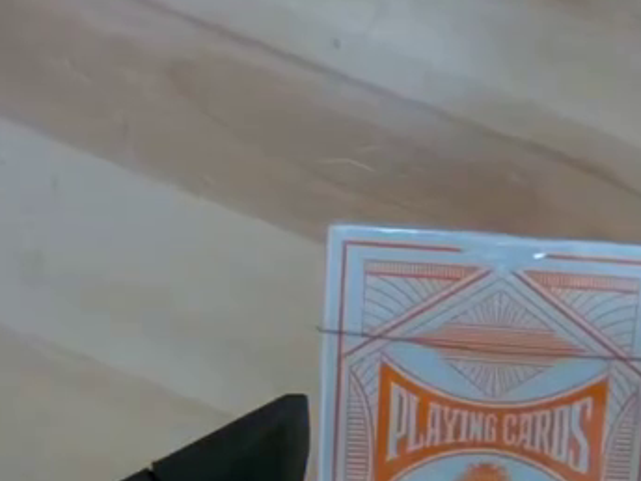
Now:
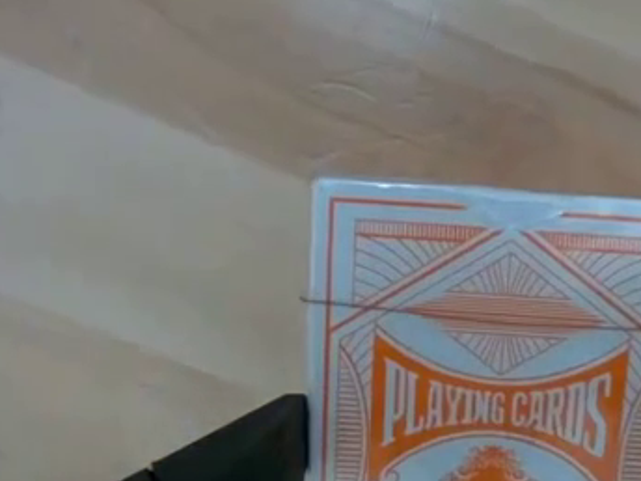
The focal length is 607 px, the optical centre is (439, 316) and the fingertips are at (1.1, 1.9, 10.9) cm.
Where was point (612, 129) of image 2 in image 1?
[588, 193]
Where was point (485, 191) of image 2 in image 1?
[479, 235]
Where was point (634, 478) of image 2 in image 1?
out of view
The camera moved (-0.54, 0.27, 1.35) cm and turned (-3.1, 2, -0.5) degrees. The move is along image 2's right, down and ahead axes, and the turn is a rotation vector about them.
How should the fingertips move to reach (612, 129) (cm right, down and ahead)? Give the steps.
Same point in image 1: (588, 193)
Lens distortion: small
Without the rotation = (588, 193) rotated by (3.1, -2, 0.5) degrees = (569, 161)
Shift in x = 569 - 612 = -43 px
Pixels from centre = 569 - 439 = 130 px
Depth = (focal length × move right - pixels from centre × move ahead) / shift = (607 × (-0.54) - 130 × 1.35) / (-43) = (-327.78 - 175.5) / (-43) = -503.28 / (-43) = 11.7 cm
Right of the camera = (x - centre x) × depth / focal length = (612 - 439) × 11.7 / 607 = 3.3 cm
Down from the camera = (y - centre y) × depth / focal length = (129 - 316) × 11.7 / 607 = -3.6 cm
Offset = (right, down, depth) - fingertips = (3.3, -3.6, 11.7) - (1.1, 1.9, 10.9) = (2.2, -5.5, 0.8) cm
Between the fingers? no
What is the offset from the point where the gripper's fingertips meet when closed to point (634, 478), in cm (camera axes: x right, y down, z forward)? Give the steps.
Same point in image 1: out of view, so can't triangulate
Depth by eye ≈ 10.9 cm
Right of the camera = (x - centre x) × depth / focal length = (634 - 439) × 10.9 / 607 = 3.5 cm
Down from the camera = (y - centre y) × depth / focal length = (478 - 316) × 10.9 / 607 = 2.9 cm
Offset = (right, down, depth) - fingertips = (3.5, 2.9, 10.9) - (1.1, 1.9, 10.9) = (2.4, 1.0, 0.0) cm
Between the fingers? maybe
